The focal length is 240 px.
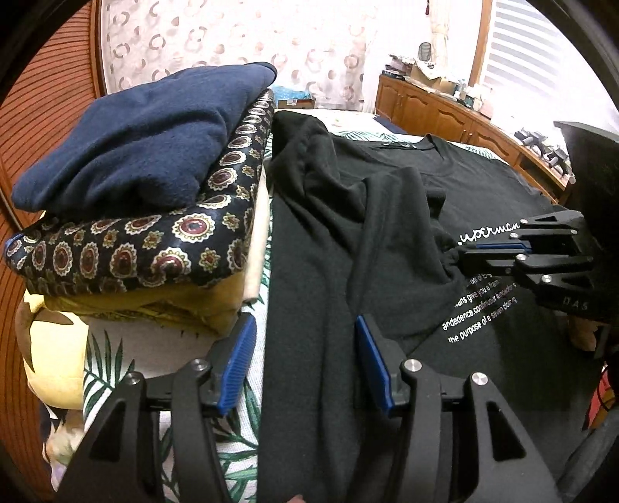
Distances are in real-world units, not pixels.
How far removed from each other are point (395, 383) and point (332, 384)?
4.7cm

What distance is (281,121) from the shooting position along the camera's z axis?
0.650 feet

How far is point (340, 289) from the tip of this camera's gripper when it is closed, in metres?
0.028

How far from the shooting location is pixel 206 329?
11.8 cm

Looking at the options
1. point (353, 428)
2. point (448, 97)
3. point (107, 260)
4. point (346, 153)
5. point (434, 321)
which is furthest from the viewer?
point (448, 97)

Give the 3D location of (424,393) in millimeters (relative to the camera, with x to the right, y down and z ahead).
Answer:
(37, 44, 60)

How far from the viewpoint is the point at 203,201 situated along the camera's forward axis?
0.101 metres

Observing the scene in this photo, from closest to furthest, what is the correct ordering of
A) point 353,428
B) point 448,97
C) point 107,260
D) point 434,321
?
point 107,260
point 353,428
point 434,321
point 448,97

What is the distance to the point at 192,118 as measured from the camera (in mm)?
103

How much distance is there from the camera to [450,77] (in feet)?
3.730

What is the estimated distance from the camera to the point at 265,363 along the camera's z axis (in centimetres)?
11.2

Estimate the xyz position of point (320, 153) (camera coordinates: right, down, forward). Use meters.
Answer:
(0.012, -0.090, 0.194)

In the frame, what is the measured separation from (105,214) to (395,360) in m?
0.141

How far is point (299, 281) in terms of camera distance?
0.146 metres

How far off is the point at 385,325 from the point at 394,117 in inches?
83.34

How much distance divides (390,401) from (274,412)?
6.1cm

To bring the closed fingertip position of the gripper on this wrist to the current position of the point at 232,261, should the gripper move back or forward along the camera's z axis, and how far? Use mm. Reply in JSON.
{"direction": "back", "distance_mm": 37}

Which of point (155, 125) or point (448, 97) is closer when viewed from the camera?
point (155, 125)

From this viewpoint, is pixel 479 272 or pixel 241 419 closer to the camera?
pixel 241 419

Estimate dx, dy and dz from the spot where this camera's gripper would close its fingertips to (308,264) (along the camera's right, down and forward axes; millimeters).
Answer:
(1, -30, 26)

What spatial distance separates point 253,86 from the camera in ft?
0.527

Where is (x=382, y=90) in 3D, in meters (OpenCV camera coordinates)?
(0.680, -1.512, 1.700)

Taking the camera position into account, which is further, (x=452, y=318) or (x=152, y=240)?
(x=452, y=318)

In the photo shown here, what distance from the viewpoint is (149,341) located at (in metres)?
0.106

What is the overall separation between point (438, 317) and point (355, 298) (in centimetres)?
5.7

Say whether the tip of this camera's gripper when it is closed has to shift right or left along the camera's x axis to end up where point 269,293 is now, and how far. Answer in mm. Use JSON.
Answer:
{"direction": "left", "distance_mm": 22}

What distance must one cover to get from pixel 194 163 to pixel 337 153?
0.586 feet
